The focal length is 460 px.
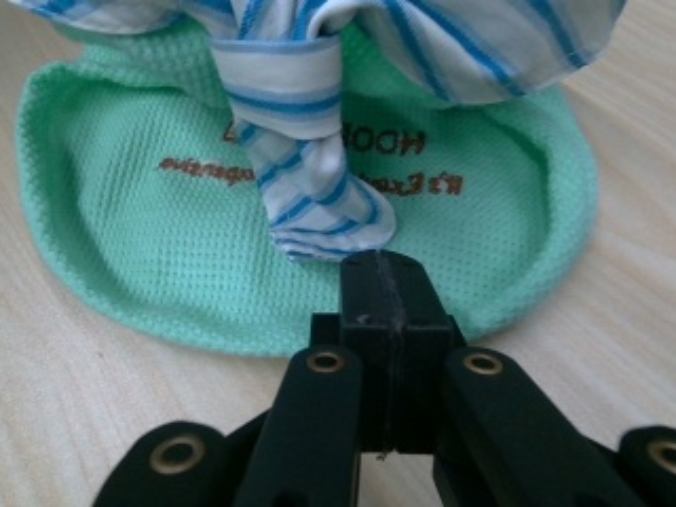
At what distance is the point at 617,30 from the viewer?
0.170 m

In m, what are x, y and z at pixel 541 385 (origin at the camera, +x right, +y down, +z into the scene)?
(0.051, 0.033, 0.116)

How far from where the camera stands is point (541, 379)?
11.7 cm

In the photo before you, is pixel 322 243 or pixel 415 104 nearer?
pixel 322 243

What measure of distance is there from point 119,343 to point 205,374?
0.028 metres

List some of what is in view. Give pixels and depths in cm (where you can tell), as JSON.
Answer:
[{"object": "striped cloth", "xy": [307, 138]}, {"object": "green cloth", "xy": [125, 222], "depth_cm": 14.6}]

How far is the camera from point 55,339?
12.9 cm

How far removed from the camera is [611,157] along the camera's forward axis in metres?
0.146

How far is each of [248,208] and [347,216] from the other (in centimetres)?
4.8

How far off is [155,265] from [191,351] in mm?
30

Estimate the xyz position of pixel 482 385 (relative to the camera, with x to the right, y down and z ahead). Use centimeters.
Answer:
(2.0, 1.8, 6.4)

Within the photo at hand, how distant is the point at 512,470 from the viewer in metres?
0.049

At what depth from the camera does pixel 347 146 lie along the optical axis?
0.484 feet

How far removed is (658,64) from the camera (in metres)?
0.162

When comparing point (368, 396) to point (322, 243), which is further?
point (322, 243)

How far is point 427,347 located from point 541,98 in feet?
0.347

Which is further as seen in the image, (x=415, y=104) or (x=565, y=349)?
(x=415, y=104)

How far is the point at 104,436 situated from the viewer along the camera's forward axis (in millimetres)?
117
